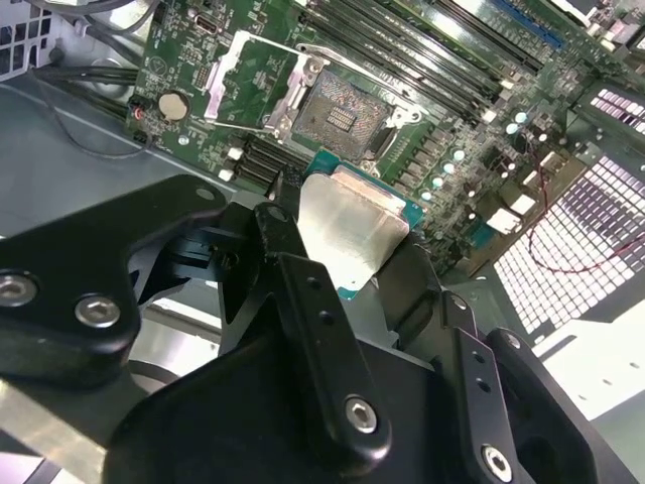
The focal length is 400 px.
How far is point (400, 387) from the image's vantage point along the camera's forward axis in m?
0.082

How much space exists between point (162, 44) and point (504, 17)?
8.95 inches

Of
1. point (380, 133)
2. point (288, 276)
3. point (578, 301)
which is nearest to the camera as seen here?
point (288, 276)

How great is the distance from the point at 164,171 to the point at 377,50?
0.176 m

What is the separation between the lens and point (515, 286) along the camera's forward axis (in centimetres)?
29.5

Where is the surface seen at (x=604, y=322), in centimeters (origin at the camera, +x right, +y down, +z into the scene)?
(15.4, 4.4, 21.4)

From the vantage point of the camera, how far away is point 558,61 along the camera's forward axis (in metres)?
0.270

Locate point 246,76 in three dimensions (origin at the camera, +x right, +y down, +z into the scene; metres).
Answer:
(-0.052, -0.116, 0.281)

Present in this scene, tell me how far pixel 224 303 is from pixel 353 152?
226 millimetres

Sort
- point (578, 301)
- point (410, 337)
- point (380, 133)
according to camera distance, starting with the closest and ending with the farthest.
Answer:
point (410, 337) → point (578, 301) → point (380, 133)

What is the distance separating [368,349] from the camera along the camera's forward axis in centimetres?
8.7

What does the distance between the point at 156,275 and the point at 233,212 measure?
0.026 metres

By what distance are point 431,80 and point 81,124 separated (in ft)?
0.837

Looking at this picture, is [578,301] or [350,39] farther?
[350,39]

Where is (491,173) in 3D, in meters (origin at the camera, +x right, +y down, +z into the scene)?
(0.137, -0.053, 0.320)

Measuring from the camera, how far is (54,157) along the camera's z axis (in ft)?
0.833

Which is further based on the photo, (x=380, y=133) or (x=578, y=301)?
(x=380, y=133)

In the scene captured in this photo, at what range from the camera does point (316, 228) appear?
14.4 cm

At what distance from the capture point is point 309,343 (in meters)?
0.070

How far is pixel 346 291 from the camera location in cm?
16.1

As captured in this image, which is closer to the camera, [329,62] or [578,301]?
[578,301]

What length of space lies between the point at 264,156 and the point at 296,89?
5.9 cm

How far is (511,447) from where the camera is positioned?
0.072 metres
